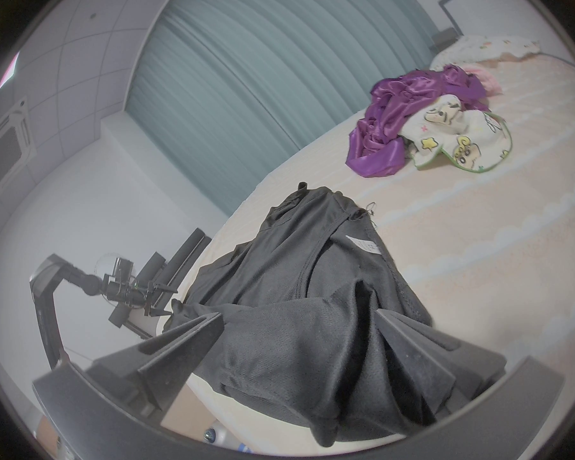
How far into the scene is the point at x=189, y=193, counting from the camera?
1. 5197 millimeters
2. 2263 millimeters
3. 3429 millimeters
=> 2
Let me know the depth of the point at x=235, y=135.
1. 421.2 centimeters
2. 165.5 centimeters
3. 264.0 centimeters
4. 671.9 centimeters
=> 2
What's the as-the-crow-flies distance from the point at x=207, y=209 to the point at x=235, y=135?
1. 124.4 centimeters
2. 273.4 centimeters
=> 1
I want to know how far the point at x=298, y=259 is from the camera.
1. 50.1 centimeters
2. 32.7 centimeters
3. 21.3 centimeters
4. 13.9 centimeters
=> 3
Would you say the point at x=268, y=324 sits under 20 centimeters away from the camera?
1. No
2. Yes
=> 2
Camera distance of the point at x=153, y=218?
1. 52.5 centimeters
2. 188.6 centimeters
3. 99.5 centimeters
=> 2
